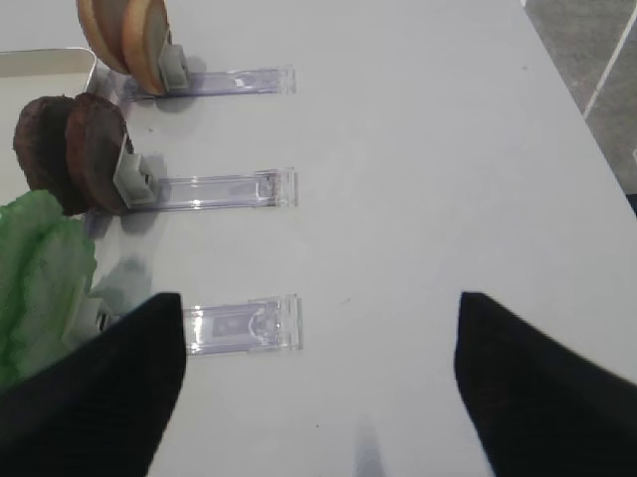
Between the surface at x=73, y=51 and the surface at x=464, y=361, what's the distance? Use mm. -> around 483 millimeters
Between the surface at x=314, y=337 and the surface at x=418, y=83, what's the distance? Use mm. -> around 289 millimeters
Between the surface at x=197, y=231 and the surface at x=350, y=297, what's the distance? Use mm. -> around 129 millimeters
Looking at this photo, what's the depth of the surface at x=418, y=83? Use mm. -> around 486 millimeters
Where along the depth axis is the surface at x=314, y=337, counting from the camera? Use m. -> around 0.32 meters
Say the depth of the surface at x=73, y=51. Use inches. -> around 18 inches
